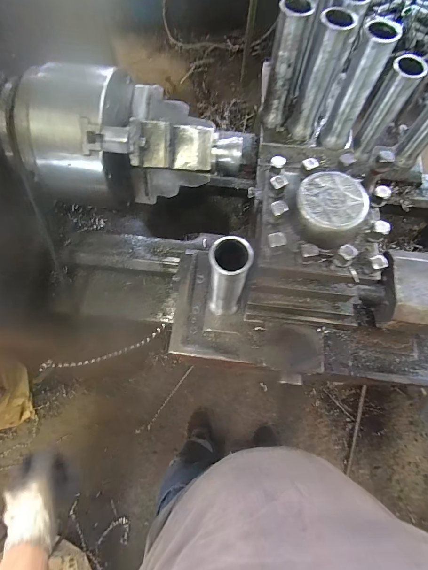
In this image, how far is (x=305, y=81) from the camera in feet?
1.65

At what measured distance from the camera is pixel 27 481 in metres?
0.41

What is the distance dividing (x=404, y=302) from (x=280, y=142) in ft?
1.24

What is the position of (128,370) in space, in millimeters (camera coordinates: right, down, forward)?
(-378, 378, 1319)

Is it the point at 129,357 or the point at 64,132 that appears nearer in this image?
the point at 64,132

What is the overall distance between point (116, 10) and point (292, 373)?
92.98 inches

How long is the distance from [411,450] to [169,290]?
1.28 m

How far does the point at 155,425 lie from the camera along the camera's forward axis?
127.7cm

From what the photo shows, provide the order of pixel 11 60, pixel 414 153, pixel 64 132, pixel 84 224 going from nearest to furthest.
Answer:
pixel 64 132 < pixel 11 60 < pixel 414 153 < pixel 84 224

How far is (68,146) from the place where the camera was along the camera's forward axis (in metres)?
0.40

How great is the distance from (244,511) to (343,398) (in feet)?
3.83

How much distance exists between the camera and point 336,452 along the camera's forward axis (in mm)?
1230

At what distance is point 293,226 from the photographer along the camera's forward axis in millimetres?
378

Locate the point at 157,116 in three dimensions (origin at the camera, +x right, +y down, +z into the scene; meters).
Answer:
(-0.089, -0.265, 0.471)

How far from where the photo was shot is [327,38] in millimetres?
442

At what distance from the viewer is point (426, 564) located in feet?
0.71

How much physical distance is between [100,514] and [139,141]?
133.8 cm

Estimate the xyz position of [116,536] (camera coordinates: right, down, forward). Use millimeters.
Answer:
(-361, 931, 1106)

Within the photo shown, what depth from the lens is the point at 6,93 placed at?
412 millimetres

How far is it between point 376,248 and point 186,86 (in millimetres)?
1940

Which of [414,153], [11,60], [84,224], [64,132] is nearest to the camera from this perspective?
[64,132]

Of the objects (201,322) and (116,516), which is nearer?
(201,322)

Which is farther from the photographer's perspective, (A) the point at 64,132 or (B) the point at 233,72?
(B) the point at 233,72
